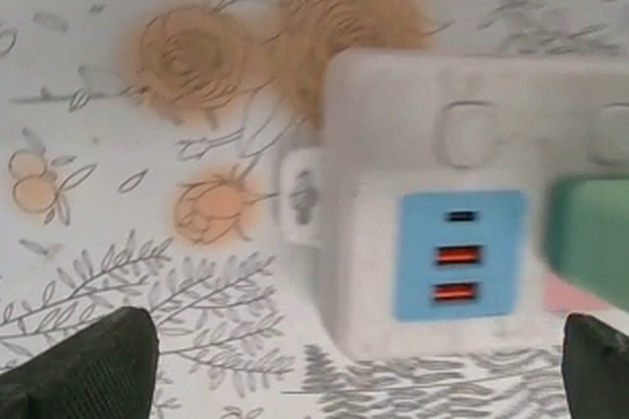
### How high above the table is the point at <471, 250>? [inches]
approx. 1.2 in

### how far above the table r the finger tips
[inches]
approx. 2.7 in

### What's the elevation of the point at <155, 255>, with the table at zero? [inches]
approx. 0.0 in

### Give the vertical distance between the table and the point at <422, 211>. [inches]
approx. 1.2 in

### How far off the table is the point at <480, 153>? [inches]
approx. 1.2 in

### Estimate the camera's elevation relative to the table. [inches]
approx. 8.0 in

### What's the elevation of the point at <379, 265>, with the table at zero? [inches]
approx. 1.2 in

